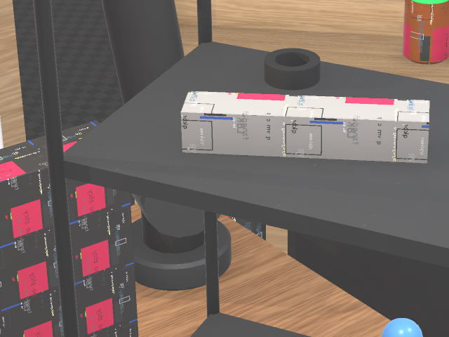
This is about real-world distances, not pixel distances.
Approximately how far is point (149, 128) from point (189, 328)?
380 mm

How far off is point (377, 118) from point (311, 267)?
2.786ft

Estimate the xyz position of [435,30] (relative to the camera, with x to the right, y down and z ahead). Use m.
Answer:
(0.352, -0.230, 2.392)

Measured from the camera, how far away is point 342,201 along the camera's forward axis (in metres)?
1.115

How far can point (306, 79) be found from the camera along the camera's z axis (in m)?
1.293

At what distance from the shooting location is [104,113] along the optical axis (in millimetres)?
3642

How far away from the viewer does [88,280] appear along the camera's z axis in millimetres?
1361

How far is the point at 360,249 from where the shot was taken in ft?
6.163

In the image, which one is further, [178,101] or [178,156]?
[178,101]

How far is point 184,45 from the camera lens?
251.8 centimetres

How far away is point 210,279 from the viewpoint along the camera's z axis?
152.2 cm

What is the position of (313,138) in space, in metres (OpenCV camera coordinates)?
(0.072, -0.024, 1.168)

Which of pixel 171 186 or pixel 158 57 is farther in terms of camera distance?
pixel 158 57

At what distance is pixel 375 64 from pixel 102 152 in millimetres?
1299

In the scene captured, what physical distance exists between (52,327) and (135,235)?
1.025 feet

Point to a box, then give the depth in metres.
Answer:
(306, 126), 1.164 metres

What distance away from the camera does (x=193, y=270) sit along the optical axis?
1.604 m

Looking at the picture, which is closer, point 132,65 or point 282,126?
point 282,126
